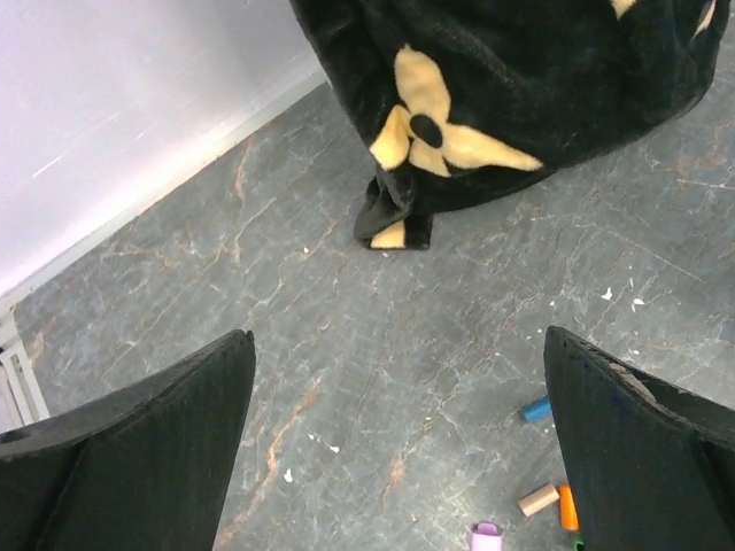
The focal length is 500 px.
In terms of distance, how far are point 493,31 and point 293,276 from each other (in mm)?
291

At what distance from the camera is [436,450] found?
1.339 ft

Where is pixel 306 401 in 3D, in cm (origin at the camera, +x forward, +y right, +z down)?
(44.8, -5.4, 11.2)

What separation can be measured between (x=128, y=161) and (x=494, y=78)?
0.387 m

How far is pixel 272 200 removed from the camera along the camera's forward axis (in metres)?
0.511

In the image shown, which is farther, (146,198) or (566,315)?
(146,198)

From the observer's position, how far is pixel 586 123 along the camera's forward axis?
12.75 inches

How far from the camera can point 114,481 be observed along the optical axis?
0.079 m

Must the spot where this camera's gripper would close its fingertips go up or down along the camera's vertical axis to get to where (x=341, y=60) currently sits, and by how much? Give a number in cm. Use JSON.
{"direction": "up", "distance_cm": 15.3}

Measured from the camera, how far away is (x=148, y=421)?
0.293 ft

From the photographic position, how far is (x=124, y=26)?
40.9 centimetres

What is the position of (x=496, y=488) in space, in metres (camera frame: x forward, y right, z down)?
(0.388, 0.104, 0.170)

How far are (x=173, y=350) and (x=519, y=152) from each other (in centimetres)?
36.8

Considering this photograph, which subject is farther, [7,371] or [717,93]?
[7,371]

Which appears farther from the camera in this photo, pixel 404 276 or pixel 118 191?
pixel 118 191

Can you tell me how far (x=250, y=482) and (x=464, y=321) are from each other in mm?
234

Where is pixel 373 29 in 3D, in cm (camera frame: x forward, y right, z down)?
(29.7, 0.4, -14.7)

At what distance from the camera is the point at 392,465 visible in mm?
414

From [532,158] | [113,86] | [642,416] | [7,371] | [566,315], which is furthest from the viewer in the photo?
[7,371]

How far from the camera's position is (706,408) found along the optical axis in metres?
0.082

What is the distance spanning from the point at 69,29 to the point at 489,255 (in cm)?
37.8

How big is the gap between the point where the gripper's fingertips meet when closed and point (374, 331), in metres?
0.301

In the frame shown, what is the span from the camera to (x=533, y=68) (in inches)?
11.19

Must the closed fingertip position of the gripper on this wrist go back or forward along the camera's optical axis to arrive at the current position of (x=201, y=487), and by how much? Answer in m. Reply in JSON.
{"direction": "back", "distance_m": 0.038}

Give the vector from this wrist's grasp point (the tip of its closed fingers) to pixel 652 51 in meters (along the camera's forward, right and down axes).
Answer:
(0.130, 0.159, -0.152)

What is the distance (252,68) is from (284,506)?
1.363 feet

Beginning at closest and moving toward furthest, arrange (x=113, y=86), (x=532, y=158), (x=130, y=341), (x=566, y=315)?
1. (x=532, y=158)
2. (x=566, y=315)
3. (x=113, y=86)
4. (x=130, y=341)
